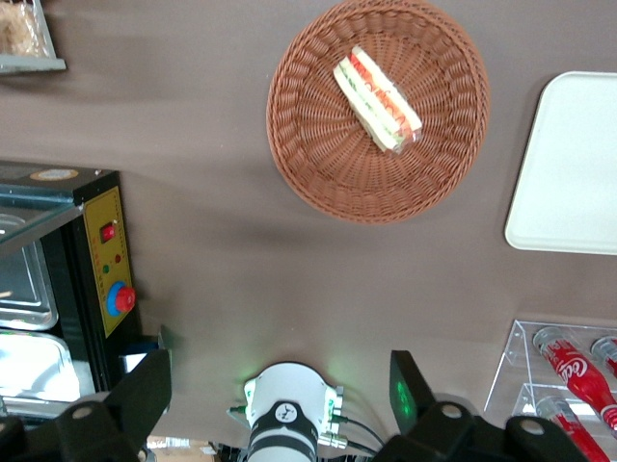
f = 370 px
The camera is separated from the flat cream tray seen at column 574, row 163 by 56 centimetres.
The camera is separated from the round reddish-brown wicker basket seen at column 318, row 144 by 56 centimetres.
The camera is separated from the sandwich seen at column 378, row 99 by 45 centimetres.
